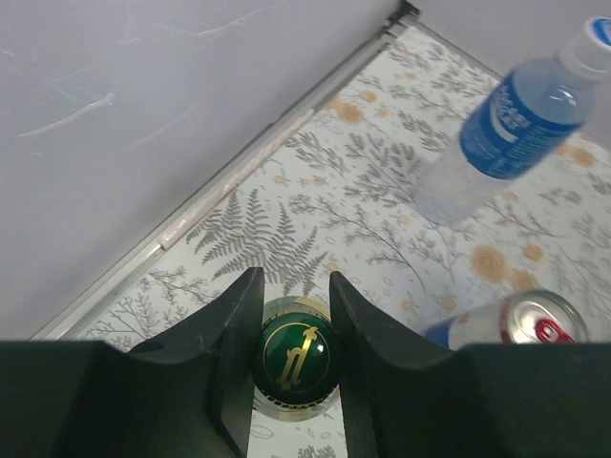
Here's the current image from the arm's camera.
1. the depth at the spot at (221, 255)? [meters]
approx. 0.348 m
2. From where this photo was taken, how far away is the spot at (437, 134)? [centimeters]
approx. 43.7 cm
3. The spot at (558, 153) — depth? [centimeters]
approx. 45.1 cm
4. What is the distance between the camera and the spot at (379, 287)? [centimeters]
approx. 35.5 cm
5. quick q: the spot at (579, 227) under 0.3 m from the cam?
no
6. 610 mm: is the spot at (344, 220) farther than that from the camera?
no
